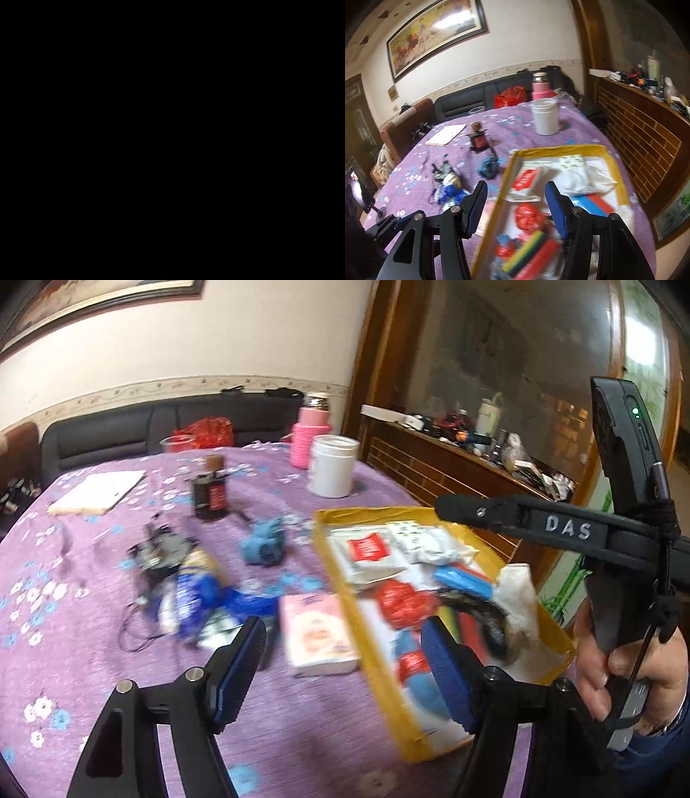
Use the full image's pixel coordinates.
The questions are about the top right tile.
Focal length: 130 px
**Question:** How far is the red crumpled bag located at 528,217 from where the picture was taken? Measure in cm. Digits only.
**Answer:** 19.2

**Question:** Looking at this photo, what's the depth of the blue yarn ball located at 489,167? Measure in cm. Digits only.
**Answer:** 31.2

**Question:** Farther one, the cork located at 475,126 or the pink flask located at 540,86?
**Answer:** pink flask

